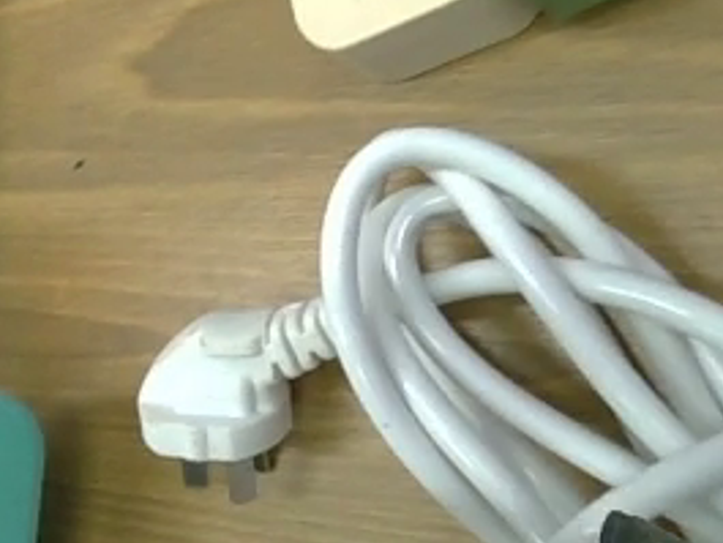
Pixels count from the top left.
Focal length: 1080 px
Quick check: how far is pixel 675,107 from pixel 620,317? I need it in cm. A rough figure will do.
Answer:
5 centimeters
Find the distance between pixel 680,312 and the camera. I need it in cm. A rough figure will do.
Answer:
18 centimeters
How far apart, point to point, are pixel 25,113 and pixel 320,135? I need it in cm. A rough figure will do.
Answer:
9 centimeters
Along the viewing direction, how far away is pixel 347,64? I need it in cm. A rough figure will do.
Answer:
26 centimeters
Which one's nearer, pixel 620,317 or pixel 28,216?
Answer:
pixel 620,317
